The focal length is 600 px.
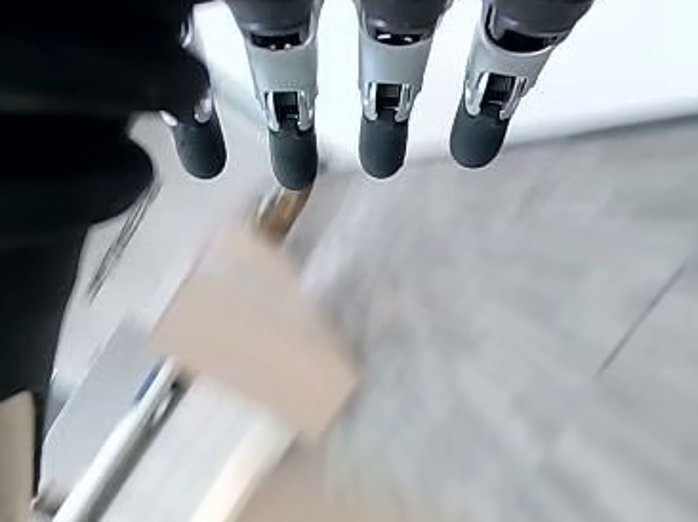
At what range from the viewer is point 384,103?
167 millimetres

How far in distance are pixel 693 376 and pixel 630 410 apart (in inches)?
4.61

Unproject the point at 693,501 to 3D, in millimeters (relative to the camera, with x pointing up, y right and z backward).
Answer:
(-362, 508, -948)

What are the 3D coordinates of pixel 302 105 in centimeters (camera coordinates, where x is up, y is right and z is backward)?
(3.9, -1.2, -15.6)

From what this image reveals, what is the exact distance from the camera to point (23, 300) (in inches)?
2.22

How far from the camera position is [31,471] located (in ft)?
0.28

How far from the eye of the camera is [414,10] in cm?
12.1

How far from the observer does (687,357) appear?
1.11 meters

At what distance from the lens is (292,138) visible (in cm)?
16.6

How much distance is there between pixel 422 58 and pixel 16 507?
0.13 meters

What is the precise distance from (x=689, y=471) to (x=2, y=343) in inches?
44.25

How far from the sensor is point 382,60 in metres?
0.15

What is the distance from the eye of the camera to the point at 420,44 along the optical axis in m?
0.15

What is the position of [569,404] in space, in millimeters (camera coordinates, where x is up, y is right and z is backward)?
(-291, 437, -1259)

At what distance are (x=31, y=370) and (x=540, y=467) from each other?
1279mm

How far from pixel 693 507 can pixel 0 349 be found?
1097mm

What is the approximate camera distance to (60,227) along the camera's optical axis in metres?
0.05
